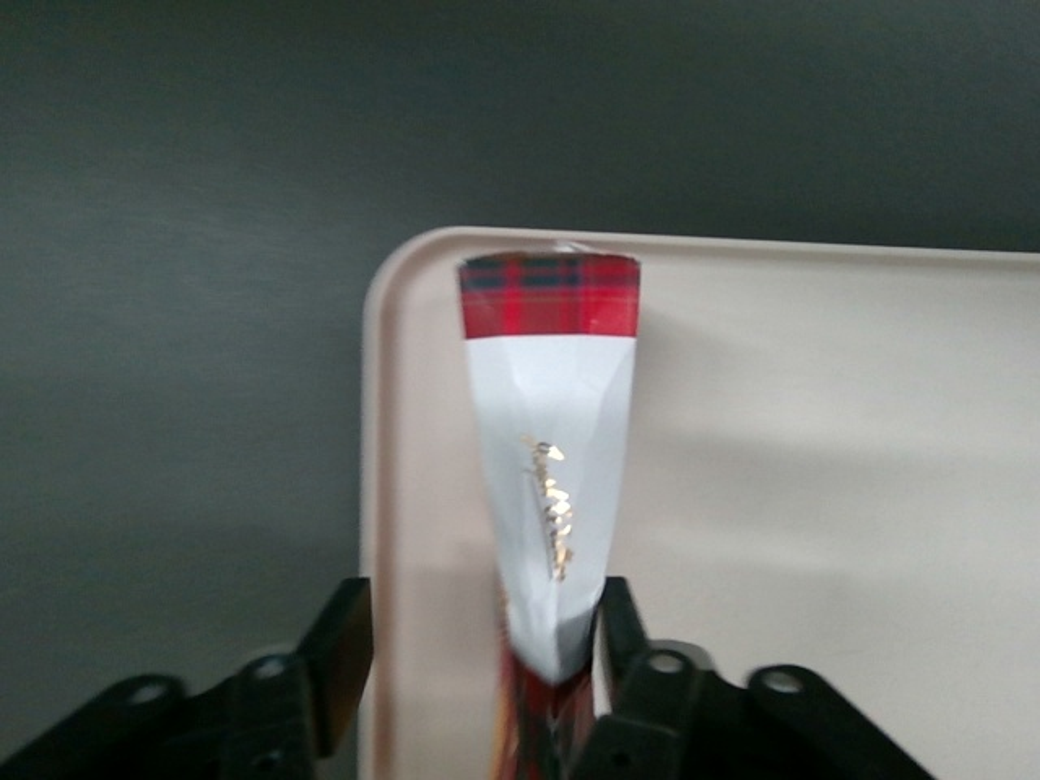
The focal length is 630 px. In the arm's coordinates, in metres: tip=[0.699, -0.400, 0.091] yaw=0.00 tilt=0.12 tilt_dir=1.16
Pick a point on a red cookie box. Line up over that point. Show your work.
Red cookie box: pixel (548, 472)
Going straight down, the gripper lands at: (481, 524)
Error right in the picture ≈ 0.016 m
Error up in the picture ≈ 0.038 m
Picture right, in the arm's axes = (cos(yaw), sin(yaw)) = (cos(0.00), sin(0.00)) = (1.000, 0.000)
Picture up, in the arm's axes = (-sin(yaw), cos(yaw)) = (0.000, 1.000)
Move = error right × picture right + error up × picture up = 0.016 × (1.000, 0.000) + 0.038 × (0.000, 1.000) = (0.016, 0.038) m
Target = tip + move = (0.699, -0.400) + (0.016, 0.038) = (0.715, -0.362) m
Distance to move = √(0.016² + 0.038²) = 0.041 m
Lined up before moving (within 0.02 m)? 0.041 ≥ 0.02, so no
